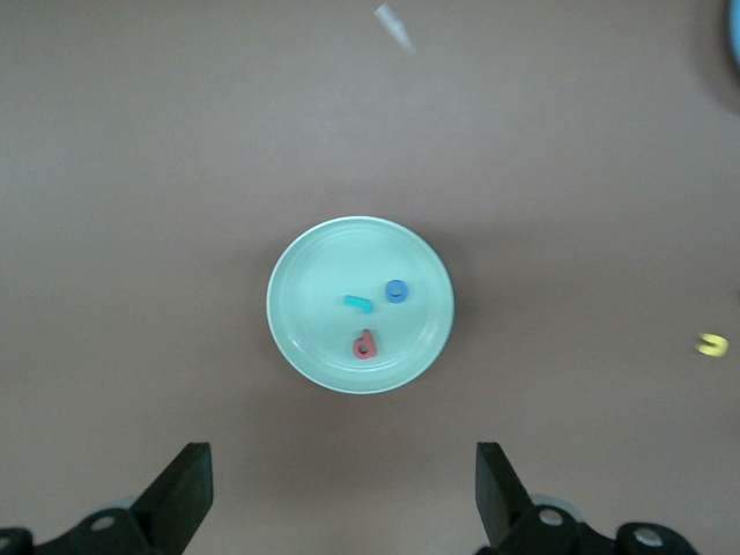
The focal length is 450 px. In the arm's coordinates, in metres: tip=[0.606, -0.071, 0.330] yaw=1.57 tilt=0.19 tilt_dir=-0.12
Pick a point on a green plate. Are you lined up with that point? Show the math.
Green plate: at (350, 257)
Going straight down, the gripper lands at: (370, 257)
Offset right in the image ≈ -0.021 m
Offset up in the image ≈ 0.000 m
Image right, in the arm's axes = (cos(yaw), sin(yaw)) = (cos(1.57), sin(1.57)) = (0.001, 1.000)
Image up, in the arm's axes = (-sin(yaw), cos(yaw)) = (-1.000, 0.001)
Move = offset right × image right + offset up × image up = -0.021 × (0.001, 1.000) + 0.000 × (-1.000, 0.001) = (0.000, -0.021) m
New position = tip + move = (0.606, -0.071) + (0.000, -0.021) = (0.606, -0.092) m
Distance to move = √(0.000² + (-0.021)²) = 0.021 m
Lined up (within 0.02 m)? 0.021 ≥ 0.02, so no
